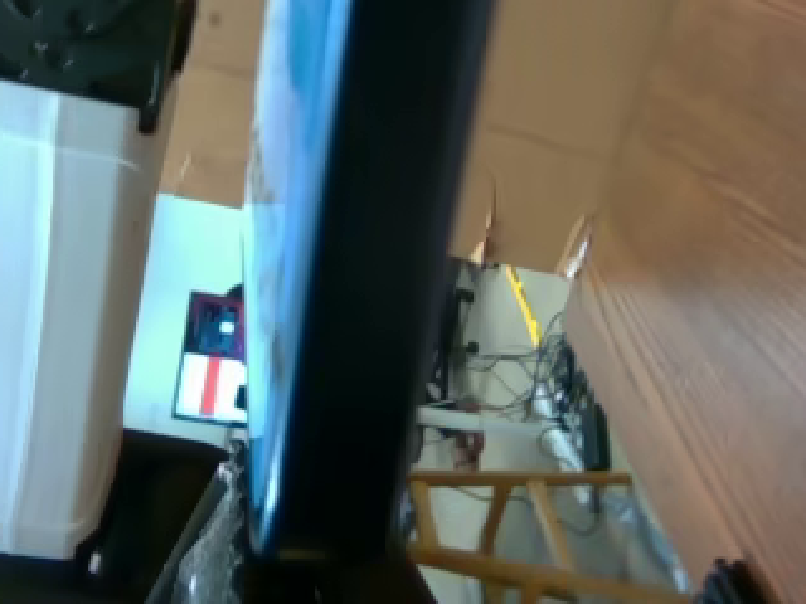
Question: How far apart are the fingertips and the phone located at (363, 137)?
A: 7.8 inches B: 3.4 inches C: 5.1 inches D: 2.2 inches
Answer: D

